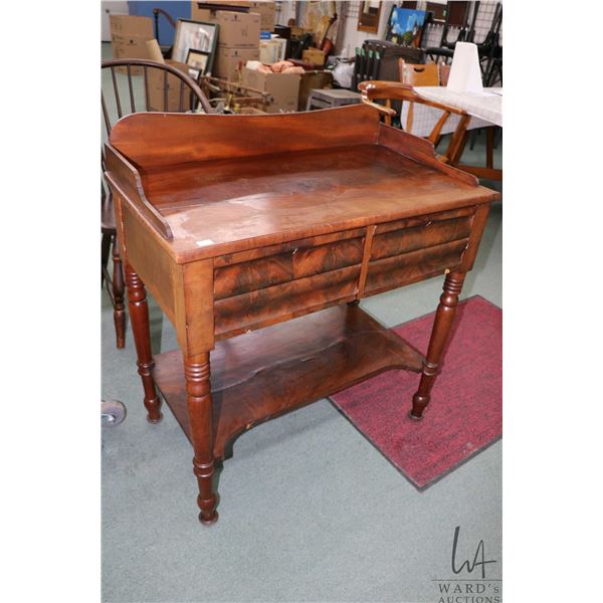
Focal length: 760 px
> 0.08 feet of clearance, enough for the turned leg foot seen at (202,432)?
No
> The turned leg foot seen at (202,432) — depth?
Looks like 6.5 feet.
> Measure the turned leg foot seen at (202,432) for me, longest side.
Looks like 1.4 feet.
